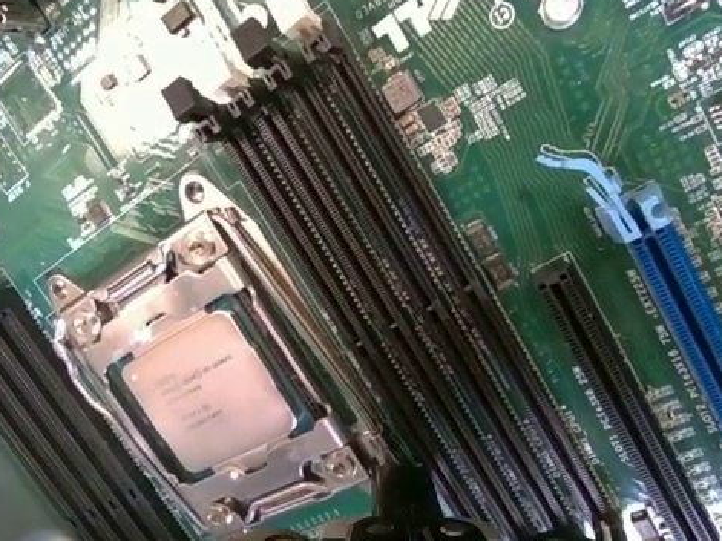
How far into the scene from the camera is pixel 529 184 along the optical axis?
13.4 cm

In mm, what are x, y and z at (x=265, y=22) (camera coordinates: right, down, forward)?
(-21, -54, 135)

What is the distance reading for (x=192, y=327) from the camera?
15.7cm

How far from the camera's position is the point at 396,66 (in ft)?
0.442

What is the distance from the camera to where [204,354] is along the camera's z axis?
0.158m

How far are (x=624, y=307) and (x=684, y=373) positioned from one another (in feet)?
0.068

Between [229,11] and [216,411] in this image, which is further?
[216,411]

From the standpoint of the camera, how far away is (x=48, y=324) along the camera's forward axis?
0.180 m

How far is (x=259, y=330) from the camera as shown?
6.06 inches

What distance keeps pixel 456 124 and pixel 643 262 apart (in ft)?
0.160

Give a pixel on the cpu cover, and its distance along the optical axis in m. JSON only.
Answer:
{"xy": [264, 468], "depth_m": 0.165}

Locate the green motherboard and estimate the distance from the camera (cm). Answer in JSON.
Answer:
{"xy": [506, 170], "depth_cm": 13.5}

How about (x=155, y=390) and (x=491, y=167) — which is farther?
(x=155, y=390)

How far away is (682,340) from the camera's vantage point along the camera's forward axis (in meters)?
0.125

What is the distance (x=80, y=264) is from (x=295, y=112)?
0.079m

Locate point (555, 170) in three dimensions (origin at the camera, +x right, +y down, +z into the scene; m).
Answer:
(0.042, -0.021, 0.132)

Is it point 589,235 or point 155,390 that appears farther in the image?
point 155,390

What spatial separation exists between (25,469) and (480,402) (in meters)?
0.153

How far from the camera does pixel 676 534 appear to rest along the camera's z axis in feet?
0.438
